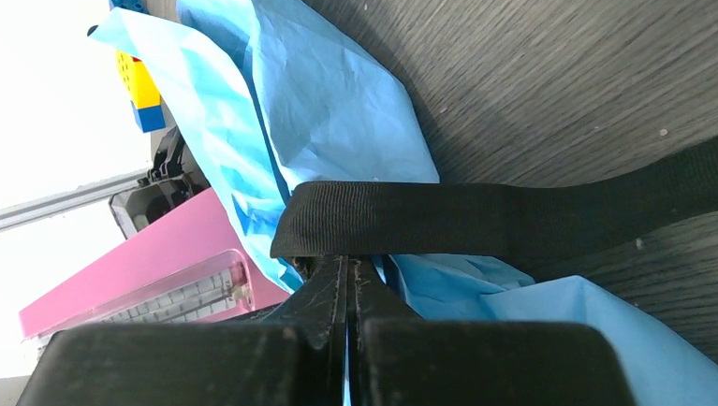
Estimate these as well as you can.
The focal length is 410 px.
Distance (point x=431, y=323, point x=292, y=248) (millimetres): 105
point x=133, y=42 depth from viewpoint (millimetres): 211
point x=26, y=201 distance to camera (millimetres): 736
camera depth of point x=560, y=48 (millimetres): 134
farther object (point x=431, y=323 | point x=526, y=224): point x=526, y=224
